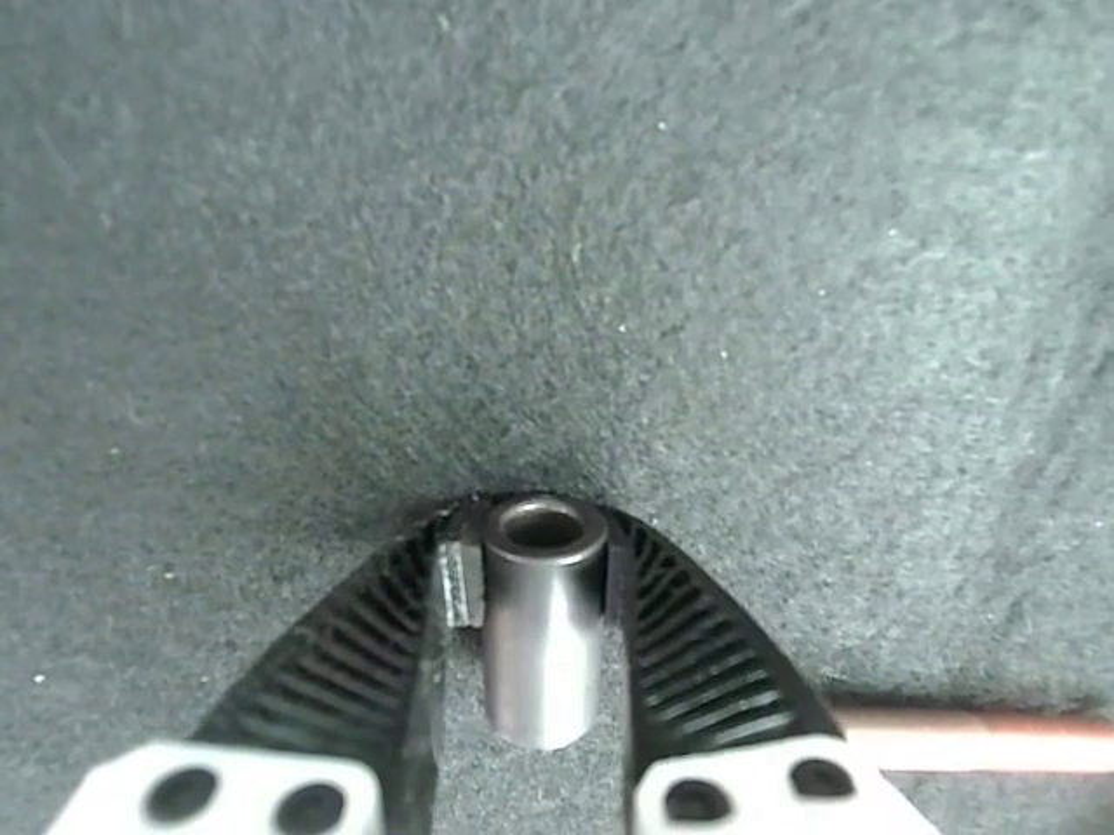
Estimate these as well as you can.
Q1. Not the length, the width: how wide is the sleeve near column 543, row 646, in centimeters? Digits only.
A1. 1.8

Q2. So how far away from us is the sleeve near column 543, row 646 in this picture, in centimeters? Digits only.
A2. 11.8

